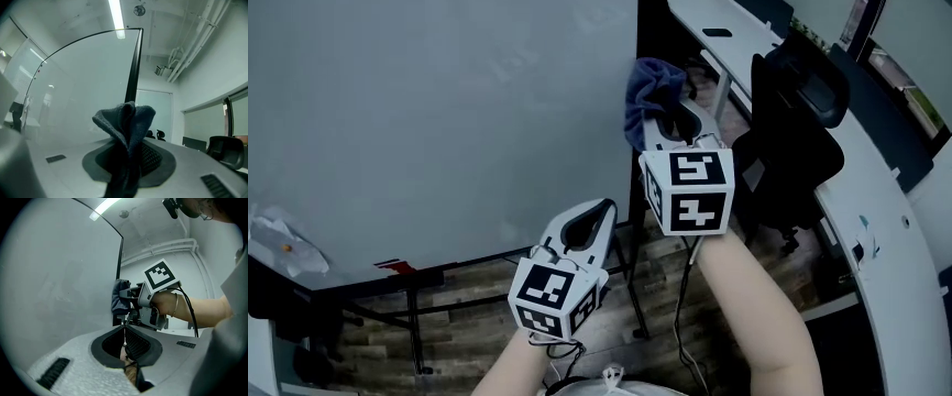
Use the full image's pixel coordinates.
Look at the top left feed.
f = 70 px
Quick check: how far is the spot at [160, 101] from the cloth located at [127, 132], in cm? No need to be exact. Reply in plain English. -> Straight-line distance, the spot at [160, 101] to the cloth located at [127, 132]: 222 cm.
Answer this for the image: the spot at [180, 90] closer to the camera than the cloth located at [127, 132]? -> no
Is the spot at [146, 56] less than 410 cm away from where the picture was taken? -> yes
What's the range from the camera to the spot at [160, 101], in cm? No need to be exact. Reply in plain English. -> The spot at [160, 101] appears at a camera distance of 198 cm.
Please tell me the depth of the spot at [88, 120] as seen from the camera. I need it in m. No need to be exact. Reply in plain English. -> The camera is separated from the spot at [88, 120] by 0.15 m.
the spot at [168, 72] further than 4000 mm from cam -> no
